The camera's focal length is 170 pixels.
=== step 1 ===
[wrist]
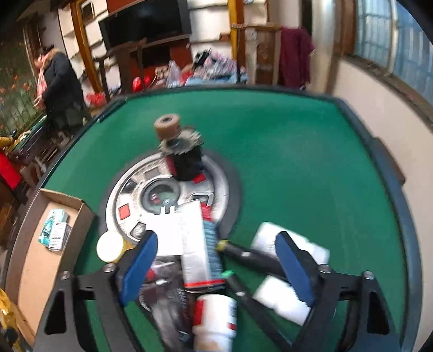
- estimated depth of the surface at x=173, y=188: 24.8 cm
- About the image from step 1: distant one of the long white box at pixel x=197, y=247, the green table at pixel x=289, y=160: The green table
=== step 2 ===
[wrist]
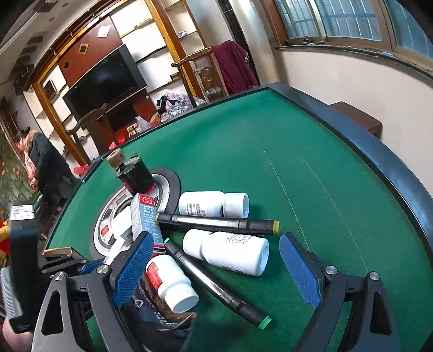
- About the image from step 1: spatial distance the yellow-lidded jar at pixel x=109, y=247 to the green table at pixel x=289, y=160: 28.8 cm
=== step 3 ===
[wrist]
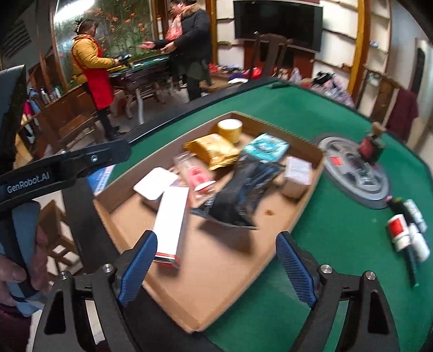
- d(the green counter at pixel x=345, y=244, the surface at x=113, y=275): 25.5 cm
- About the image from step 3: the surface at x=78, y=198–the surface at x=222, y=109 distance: 38.9 cm
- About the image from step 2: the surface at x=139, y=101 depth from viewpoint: 197.6 cm
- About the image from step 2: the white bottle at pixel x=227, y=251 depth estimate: 13.5 cm
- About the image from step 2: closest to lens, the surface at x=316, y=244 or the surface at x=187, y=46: The surface at x=316, y=244
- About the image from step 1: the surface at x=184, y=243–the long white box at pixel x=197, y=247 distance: 1.6 cm
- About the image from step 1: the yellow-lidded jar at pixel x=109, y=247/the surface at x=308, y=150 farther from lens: The surface at x=308, y=150
